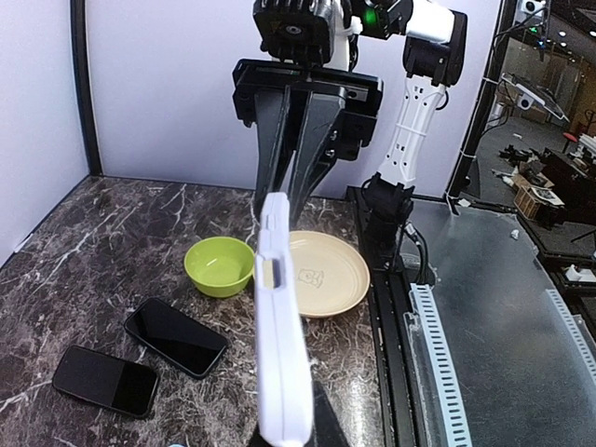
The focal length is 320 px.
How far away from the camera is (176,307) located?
18.26 inches

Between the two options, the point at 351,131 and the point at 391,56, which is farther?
the point at 391,56

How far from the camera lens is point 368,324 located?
1.562ft

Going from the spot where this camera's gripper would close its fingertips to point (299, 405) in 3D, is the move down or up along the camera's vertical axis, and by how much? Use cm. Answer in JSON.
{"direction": "up", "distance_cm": 1.6}

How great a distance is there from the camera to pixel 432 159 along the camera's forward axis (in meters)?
0.766

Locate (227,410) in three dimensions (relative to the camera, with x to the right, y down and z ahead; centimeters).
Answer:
(-7.8, 23.0, 34.7)

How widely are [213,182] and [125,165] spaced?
0.274m

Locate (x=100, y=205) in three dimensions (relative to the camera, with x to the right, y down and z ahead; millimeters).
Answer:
(-444, -45, 653)

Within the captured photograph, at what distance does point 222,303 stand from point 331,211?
0.347 metres

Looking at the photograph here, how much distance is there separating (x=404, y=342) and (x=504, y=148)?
179.53 inches

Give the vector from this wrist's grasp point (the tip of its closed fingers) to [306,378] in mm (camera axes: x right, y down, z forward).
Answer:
(1, -21, -28)

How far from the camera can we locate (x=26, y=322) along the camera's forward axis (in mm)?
379

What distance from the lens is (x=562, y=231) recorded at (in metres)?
2.359

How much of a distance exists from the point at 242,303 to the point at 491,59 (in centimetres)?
75.0

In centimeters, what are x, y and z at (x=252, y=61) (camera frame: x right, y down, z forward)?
(-2.5, -10.9, 19.5)

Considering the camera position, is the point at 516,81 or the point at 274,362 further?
the point at 516,81

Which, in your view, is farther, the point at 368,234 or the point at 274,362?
the point at 368,234

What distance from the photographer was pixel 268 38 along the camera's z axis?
146 mm

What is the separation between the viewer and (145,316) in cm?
42.9

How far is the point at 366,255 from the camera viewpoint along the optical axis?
603 millimetres

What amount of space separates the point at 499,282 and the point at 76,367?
77.9 centimetres

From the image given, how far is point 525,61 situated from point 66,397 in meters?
6.511

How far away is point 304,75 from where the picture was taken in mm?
188

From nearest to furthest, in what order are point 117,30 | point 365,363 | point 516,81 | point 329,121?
point 329,121, point 365,363, point 516,81, point 117,30

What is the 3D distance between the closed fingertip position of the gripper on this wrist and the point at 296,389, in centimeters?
3.6

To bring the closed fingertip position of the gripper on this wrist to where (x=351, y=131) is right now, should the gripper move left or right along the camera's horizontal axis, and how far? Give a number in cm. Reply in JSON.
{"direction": "right", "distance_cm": 4.1}

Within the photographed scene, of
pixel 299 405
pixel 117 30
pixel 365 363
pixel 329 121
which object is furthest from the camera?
pixel 117 30
